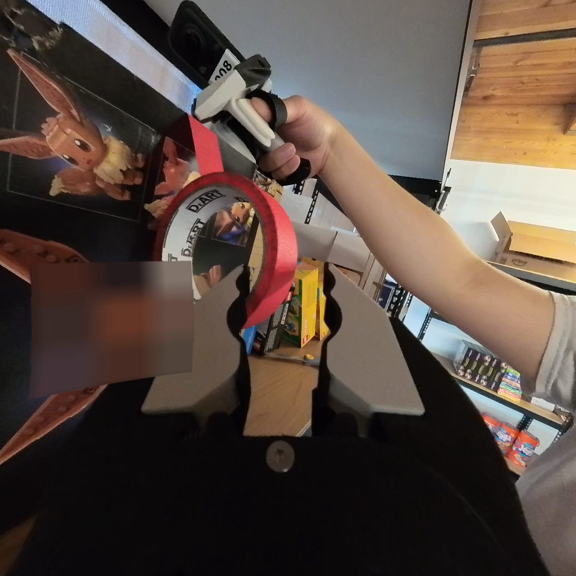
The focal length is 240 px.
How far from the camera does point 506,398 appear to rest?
7.120 ft

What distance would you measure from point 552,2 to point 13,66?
3060 mm

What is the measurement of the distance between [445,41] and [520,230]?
10.093 feet

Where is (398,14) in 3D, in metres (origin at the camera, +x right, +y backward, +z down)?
(0.164, -0.358, -0.405)

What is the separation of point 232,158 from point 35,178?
4.88 inches

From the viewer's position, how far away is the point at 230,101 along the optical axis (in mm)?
192

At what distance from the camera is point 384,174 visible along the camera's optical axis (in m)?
0.29

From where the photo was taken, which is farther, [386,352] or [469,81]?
[469,81]

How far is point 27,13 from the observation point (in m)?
0.10

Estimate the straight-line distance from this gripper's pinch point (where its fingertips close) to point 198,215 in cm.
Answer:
7.5

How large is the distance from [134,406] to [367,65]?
2.105ft

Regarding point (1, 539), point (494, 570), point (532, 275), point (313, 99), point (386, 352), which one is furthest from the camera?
point (532, 275)

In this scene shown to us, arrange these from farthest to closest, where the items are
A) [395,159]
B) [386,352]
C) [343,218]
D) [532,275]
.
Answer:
[532,275]
[343,218]
[395,159]
[386,352]

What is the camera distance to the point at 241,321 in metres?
0.10

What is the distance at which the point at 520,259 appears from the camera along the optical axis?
2.20 m

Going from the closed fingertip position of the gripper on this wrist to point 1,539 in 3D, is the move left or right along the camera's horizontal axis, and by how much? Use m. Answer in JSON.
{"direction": "left", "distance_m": 0.174}

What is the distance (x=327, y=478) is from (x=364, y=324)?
0.172 ft

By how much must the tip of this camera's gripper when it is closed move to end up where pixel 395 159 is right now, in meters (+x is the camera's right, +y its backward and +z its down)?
(0.363, -0.660, -0.419)

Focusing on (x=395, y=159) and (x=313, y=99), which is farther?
(x=395, y=159)

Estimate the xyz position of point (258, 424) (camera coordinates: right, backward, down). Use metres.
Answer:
(-0.036, -0.298, 0.169)

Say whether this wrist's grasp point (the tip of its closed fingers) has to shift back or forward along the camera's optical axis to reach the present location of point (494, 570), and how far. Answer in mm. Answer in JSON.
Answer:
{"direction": "back", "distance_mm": 116}

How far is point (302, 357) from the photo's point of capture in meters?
0.52

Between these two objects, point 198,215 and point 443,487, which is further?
point 198,215

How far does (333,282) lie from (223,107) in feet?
0.59

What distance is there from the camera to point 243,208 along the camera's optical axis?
22.9cm

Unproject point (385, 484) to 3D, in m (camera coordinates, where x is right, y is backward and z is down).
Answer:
(0.019, -0.046, 0.037)

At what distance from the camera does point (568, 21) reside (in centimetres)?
170.3
